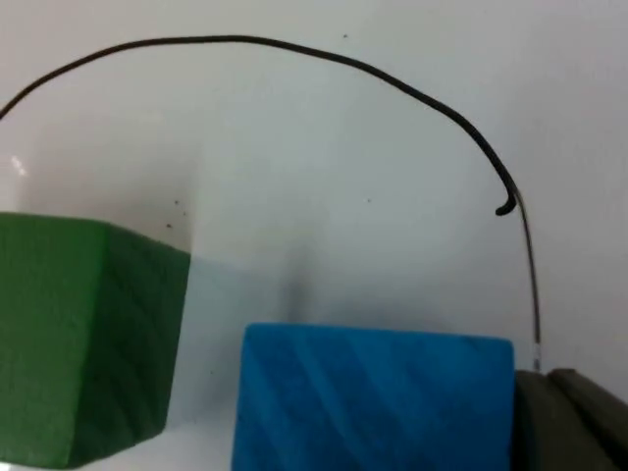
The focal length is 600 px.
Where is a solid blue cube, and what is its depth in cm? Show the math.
Pixel: (337, 397)
Edges: (239, 397), (512, 397)
Apparent size = 512 - 239 = 273 px
Physical size ~ 4.6 cm
Distance from the camera = focal length * physical size / apparent size = 600 * 4.6 / 273 = 10.1 cm
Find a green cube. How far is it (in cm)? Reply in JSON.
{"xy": [92, 291], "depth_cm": 11.8}
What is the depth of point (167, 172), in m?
0.17
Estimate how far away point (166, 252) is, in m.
0.15
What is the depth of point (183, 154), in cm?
17.4
